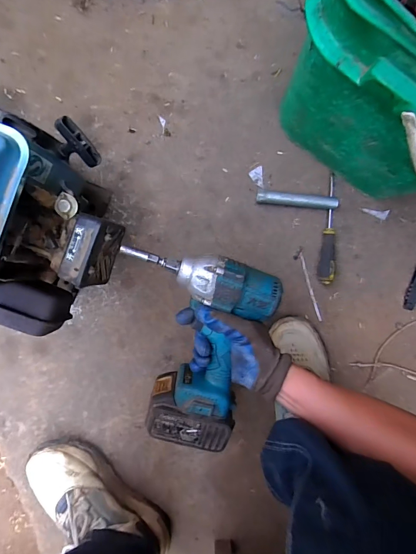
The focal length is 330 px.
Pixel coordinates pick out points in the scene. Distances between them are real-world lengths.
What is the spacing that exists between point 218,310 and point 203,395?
11.9cm

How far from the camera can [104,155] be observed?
1.926ft

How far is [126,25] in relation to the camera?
580 millimetres

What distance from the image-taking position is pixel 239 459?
23.48 inches

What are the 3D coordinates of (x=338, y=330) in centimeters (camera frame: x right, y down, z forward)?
(23.4, 9.7, 59.9)

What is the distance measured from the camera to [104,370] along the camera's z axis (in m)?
0.596

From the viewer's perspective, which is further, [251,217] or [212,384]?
[251,217]

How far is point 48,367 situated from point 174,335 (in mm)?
234

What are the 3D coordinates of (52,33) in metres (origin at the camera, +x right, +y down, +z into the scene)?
(-0.271, -0.423, 0.579)

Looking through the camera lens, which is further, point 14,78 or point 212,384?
point 14,78

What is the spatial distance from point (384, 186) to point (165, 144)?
36.5 centimetres

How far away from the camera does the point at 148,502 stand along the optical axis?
601mm

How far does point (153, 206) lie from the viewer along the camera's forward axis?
1.926 feet

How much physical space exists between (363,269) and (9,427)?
696 mm

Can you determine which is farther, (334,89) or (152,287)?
(152,287)

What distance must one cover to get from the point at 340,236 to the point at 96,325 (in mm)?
462

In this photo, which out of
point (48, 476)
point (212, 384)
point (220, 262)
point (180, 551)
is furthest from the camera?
point (180, 551)

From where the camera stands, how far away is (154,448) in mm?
603

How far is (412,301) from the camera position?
1.924 ft

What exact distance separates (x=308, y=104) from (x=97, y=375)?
54.7 cm

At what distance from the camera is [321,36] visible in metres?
0.326

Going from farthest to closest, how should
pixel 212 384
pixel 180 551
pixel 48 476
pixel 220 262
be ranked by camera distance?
1. pixel 180 551
2. pixel 48 476
3. pixel 212 384
4. pixel 220 262

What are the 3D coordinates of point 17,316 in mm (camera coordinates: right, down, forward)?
(-203, 42, 356)
